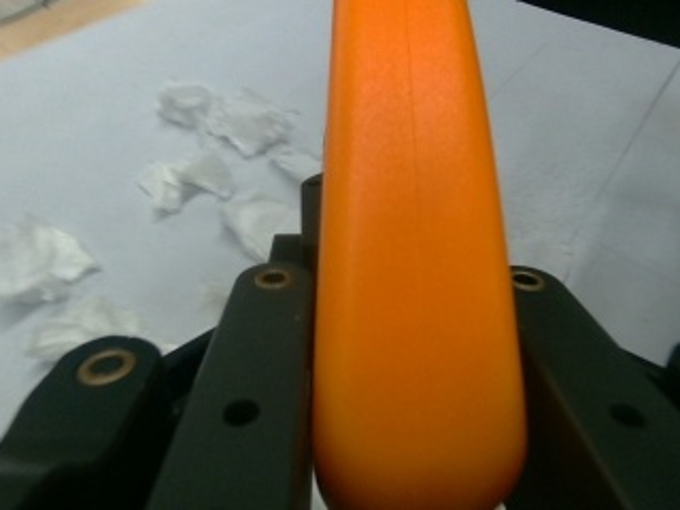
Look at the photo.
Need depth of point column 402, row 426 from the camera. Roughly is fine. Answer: 60 mm
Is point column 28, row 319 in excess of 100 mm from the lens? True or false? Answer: true
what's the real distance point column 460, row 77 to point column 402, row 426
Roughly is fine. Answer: 60 mm
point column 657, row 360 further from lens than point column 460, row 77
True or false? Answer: true
